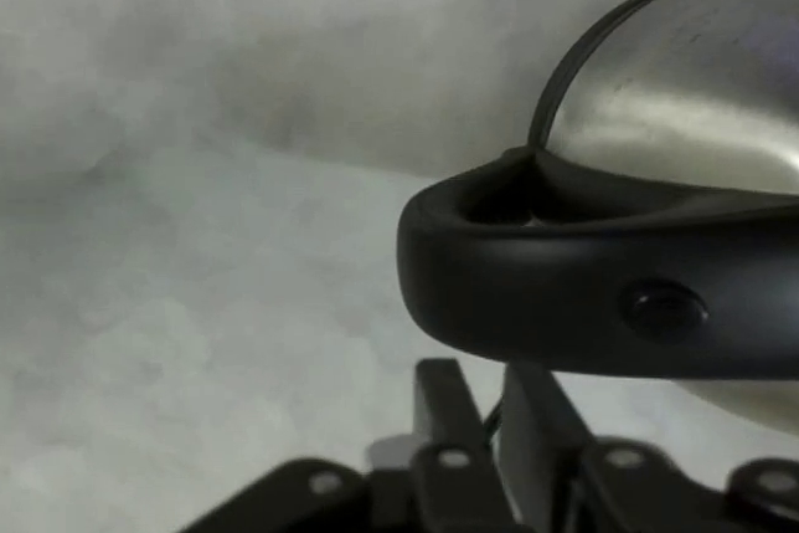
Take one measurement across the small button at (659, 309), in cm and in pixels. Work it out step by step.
Real span ≈ 1.9 cm
Opposite edges: (620, 299), (705, 321)
Span in pixels = √((705 − 620)² + (321 − 299)²) = 88 px
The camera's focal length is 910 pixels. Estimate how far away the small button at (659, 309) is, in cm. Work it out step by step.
Distance = focal length × real span ÷ span in pixels = 910 × 1.9 ÷ 88 = 19.6 cm
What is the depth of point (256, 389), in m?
0.470
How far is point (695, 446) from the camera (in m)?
0.461
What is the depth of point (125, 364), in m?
0.471
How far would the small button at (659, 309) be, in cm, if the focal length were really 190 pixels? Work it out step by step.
Distance = focal length × real span ÷ span in pixels = 190 × 1.9 ÷ 88 = 4.1 cm
